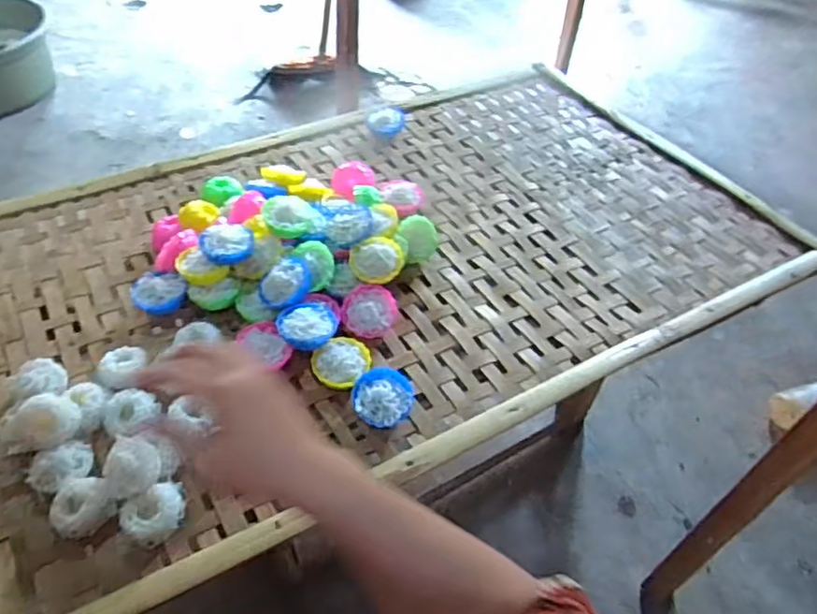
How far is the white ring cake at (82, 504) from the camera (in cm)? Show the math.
Edge pixels: (49, 508), (116, 508)
Physical size ≈ 6.1 cm
Size in the image = 116 - 49 = 67 px
Focal length ≈ 600 px
Distance = focal length · physical size / size in the image = 600 · 6.1 / 67 = 54.6 cm
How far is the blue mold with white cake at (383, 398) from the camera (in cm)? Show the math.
Edge pixels: (350, 398), (415, 398)
Physical size ≈ 6.7 cm
Size in the image = 415 - 350 = 65 px
Distance = focal length · physical size / size in the image = 600 · 6.7 / 65 = 61.8 cm
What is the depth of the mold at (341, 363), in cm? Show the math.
Edge pixels: (310, 363), (372, 363)
Physical size ≈ 6.8 cm
Size in the image = 372 - 310 = 62 px
Distance = focal length · physical size / size in the image = 600 · 6.8 / 62 = 65.8 cm
